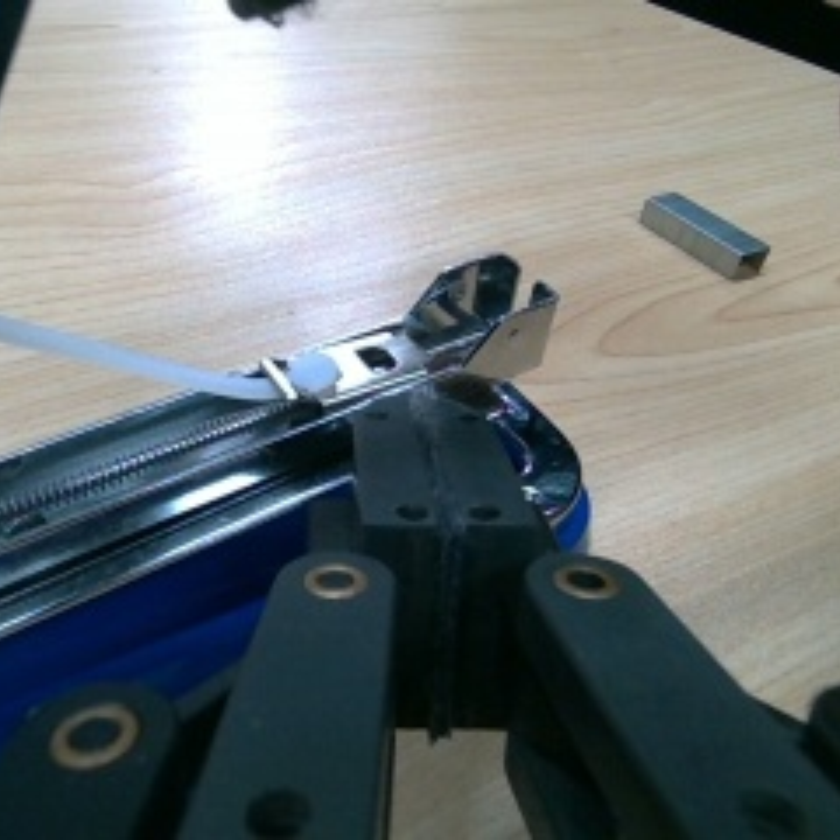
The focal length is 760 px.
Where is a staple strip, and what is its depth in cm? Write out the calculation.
Pixel: (705, 232)
Opposite edges: (646, 200), (760, 269)
Size in the image = sqrt((760 - 646)**2 + (269 - 200)**2) = 133 px
Real size ~ 3.8 cm
Distance = focal length * real size / size in the image = 760 * 3.8 / 133 = 21.7 cm
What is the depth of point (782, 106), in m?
0.32
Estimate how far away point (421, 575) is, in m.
0.08
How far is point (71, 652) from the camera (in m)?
0.09
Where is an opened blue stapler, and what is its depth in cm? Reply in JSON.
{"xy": [120, 509], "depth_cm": 9.0}
